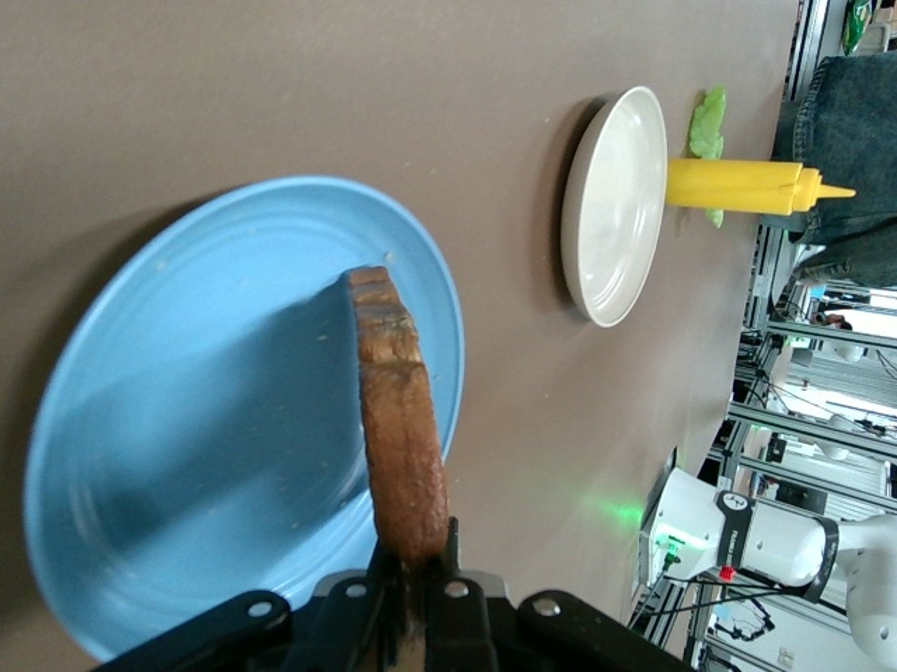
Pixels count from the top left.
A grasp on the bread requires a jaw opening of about 17 millimetres.
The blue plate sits 206 millimetres from the camera.
